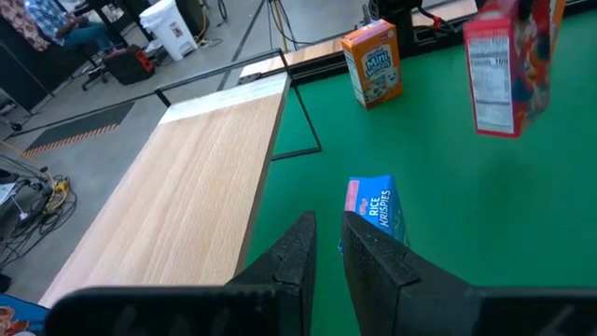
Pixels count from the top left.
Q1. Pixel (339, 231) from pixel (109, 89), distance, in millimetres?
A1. 4597 millimetres

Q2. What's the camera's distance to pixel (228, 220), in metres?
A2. 0.255 metres

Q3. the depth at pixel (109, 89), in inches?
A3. 157.1 inches

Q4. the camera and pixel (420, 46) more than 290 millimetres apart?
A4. Yes

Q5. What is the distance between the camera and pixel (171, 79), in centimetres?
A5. 343.0 centimetres

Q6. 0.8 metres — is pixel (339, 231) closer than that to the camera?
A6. Yes

